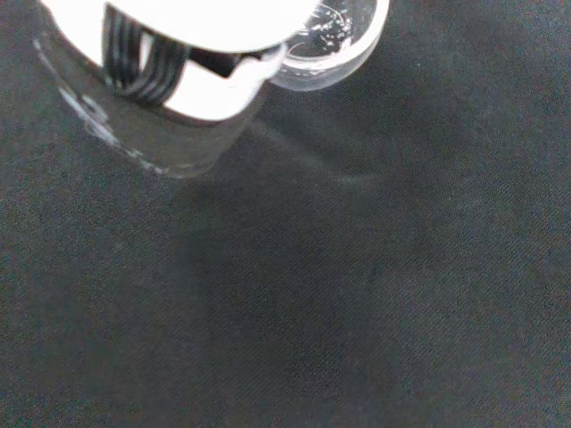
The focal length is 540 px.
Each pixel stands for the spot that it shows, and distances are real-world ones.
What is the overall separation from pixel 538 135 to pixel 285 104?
8.2 centimetres

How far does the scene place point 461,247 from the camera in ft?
0.514

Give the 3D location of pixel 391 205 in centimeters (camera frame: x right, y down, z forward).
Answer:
(3.0, -0.3, 15.7)

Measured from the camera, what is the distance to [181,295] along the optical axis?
13.8 cm

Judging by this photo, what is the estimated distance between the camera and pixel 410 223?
156 mm

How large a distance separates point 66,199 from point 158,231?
0.081ft

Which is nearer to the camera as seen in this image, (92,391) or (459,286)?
(92,391)

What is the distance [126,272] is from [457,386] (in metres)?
0.090

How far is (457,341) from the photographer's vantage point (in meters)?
0.147

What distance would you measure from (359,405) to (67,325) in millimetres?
74

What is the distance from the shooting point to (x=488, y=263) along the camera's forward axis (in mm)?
156

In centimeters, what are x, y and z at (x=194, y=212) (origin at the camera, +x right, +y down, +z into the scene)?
(-2.5, -0.1, 14.6)

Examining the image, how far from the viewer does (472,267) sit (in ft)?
0.509

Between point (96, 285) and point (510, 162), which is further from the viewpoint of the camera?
point (510, 162)

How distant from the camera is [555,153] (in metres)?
0.174

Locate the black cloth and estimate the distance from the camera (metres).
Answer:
(375, 293), 0.147 metres

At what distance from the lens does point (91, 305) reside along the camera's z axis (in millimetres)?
134

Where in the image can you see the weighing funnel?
(335,40)

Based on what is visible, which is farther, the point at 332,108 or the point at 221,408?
the point at 332,108
